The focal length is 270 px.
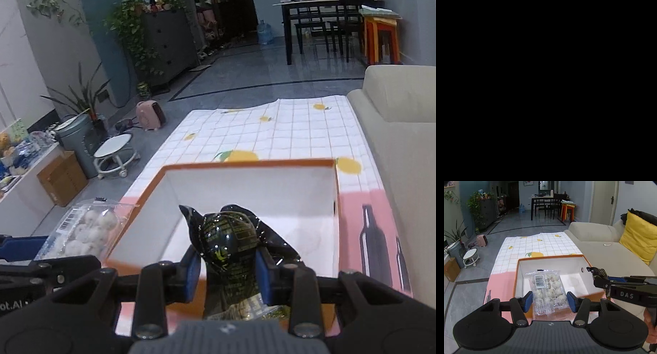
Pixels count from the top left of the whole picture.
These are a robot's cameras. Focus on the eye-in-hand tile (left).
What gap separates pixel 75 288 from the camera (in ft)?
0.244

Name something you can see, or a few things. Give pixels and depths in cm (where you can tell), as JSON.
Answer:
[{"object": "open orange box", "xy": [334, 234]}, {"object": "shiny black snack packet", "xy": [230, 238], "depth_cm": 13.4}]

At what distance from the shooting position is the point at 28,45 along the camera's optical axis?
153.2cm

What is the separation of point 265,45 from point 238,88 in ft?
7.281

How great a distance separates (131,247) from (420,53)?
2458mm

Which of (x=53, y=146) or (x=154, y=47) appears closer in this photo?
(x=53, y=146)

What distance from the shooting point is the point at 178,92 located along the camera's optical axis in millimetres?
2908

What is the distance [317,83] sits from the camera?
2.243 meters

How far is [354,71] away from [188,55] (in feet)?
7.463

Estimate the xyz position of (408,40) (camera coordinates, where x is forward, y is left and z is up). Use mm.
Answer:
(1784, -1708, 1277)

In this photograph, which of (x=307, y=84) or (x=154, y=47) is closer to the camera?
(x=307, y=84)

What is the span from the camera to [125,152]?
1.669 metres

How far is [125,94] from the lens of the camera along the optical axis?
108.68 inches

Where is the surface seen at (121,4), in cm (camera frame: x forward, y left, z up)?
(239.1, 107.6, 189.2)

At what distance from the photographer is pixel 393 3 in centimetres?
185.2

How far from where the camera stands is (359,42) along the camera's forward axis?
2795 millimetres

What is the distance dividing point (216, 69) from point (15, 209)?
292.0 centimetres
